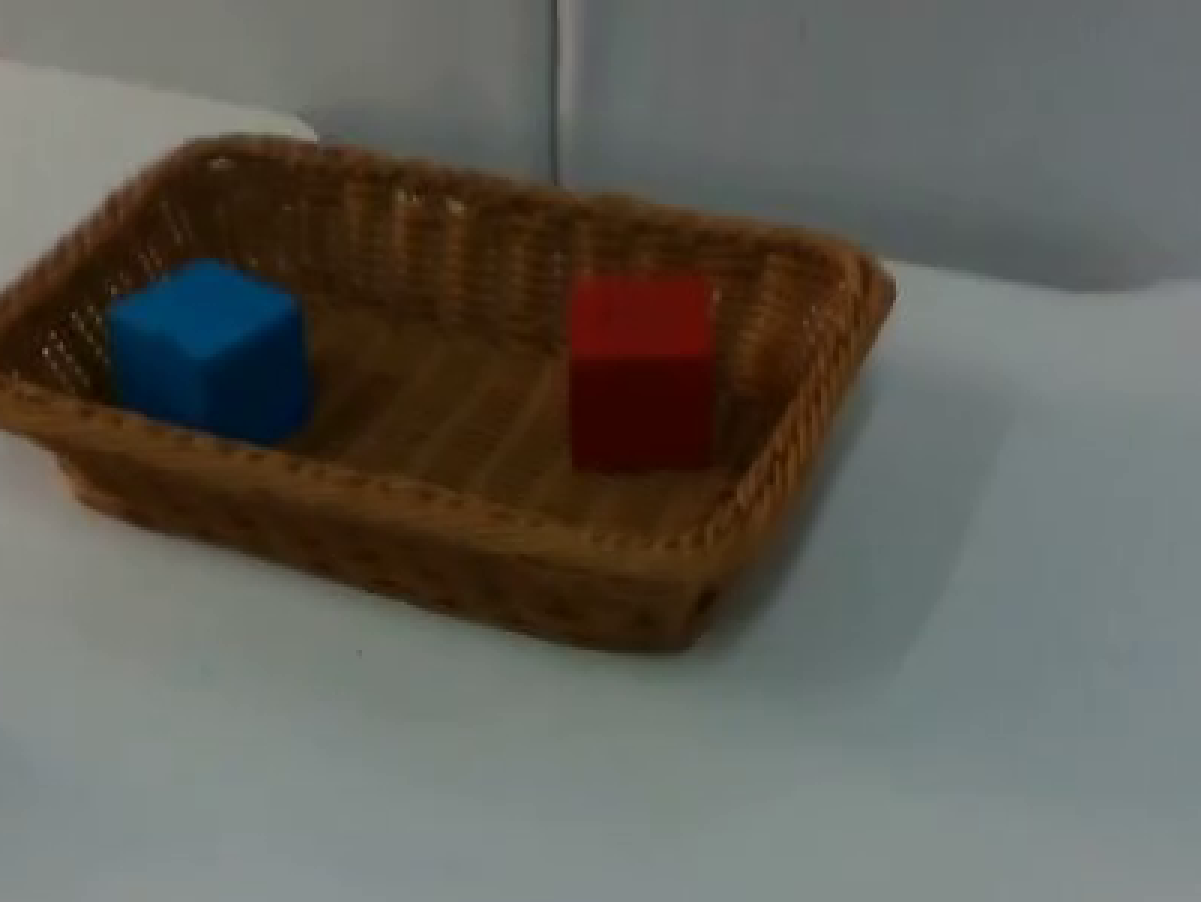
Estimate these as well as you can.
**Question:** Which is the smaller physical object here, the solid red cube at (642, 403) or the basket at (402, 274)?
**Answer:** The solid red cube.

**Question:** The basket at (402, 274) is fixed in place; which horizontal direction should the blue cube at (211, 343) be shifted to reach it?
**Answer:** Right.

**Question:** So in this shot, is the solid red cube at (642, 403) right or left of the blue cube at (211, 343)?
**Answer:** Right.

